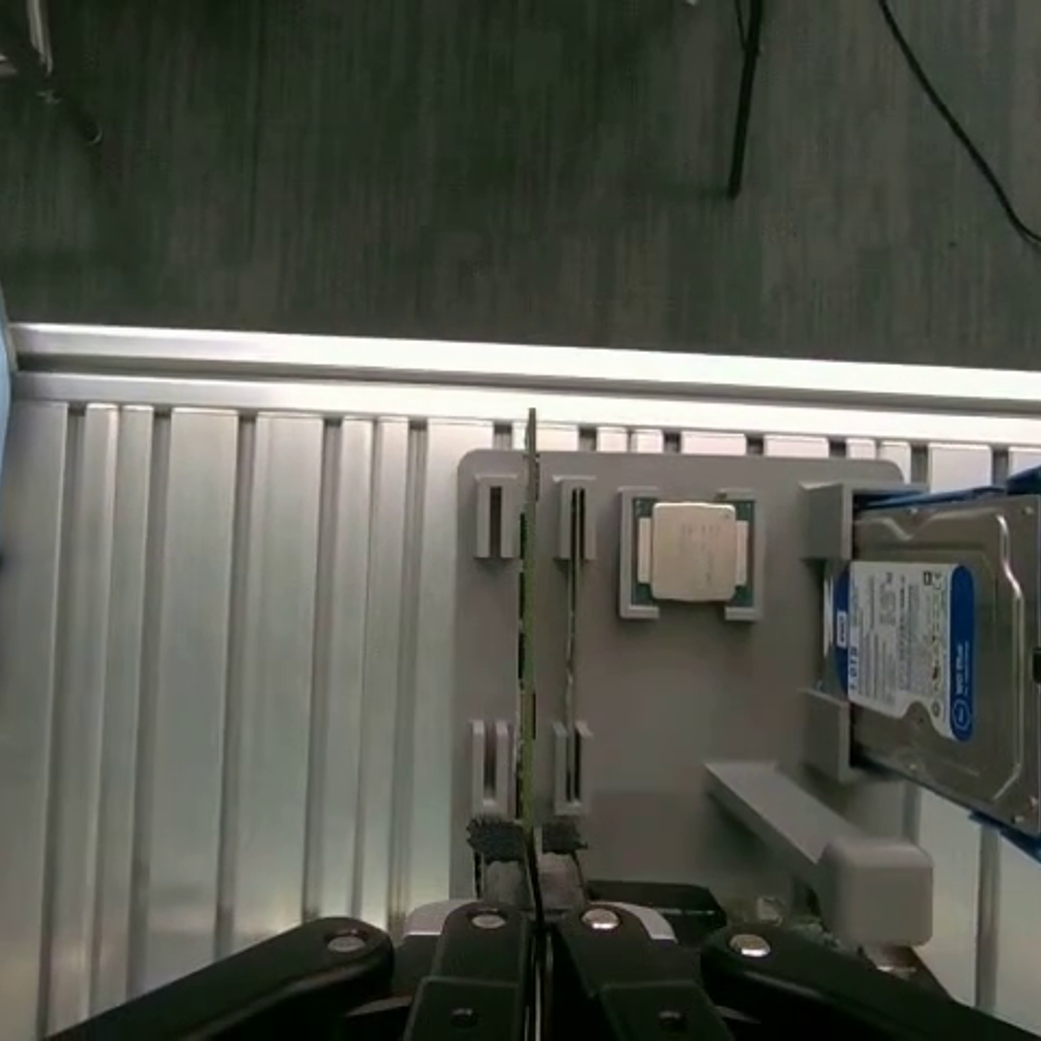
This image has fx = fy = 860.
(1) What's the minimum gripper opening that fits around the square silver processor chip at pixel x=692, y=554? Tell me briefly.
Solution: 41 millimetres, roughly.
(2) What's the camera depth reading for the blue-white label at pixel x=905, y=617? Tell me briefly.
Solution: I'd estimate 319 millimetres.
